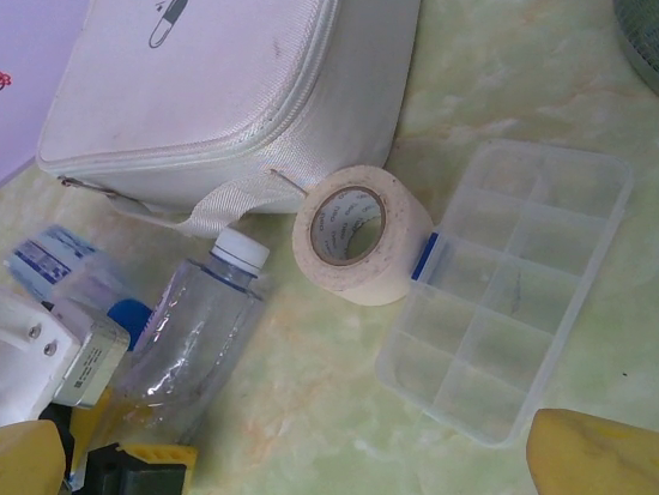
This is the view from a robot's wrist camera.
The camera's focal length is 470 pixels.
Seen through the back of a slide of this image, which side holds the white zip case at 222,76, right or left? Return JSON.
=> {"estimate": "right"}
If the blue cap at 132,319 were slid right in the camera's view with the gripper held still, would the two get closer? Return JSON.
=> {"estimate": "yes"}
